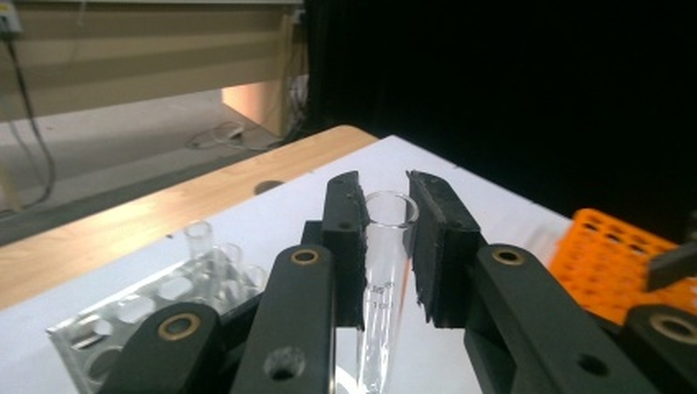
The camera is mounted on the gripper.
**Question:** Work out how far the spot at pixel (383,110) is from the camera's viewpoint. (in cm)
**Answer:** Around 139.5 cm.

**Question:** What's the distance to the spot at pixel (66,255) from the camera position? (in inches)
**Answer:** Around 13.5 in.

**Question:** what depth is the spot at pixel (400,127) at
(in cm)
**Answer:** Around 136.1 cm.

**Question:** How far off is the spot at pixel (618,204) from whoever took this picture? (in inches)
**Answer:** Around 35.1 in.

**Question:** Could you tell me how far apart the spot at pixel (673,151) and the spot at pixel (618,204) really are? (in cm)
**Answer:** Around 16.2 cm.

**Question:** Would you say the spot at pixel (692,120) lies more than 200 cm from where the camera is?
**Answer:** No.

